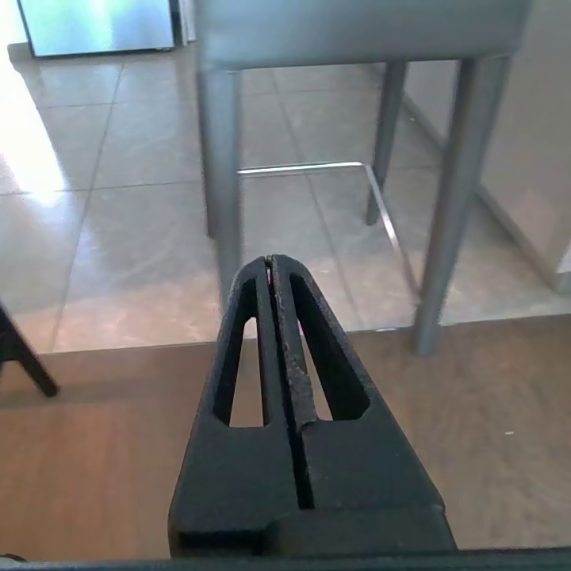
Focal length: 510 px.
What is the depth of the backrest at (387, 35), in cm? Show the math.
Actual span ≈ 37.5 cm
Edge pixels: (197, 35), (521, 35)
Span in pixels = 521 - 197 = 324 px
Distance from the camera = focal length * actual span / span in pixels = 510 * 37.5 / 324 = 59.0 cm
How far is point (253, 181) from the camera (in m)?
1.425
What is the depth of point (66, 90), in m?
1.970
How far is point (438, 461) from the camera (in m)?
0.791
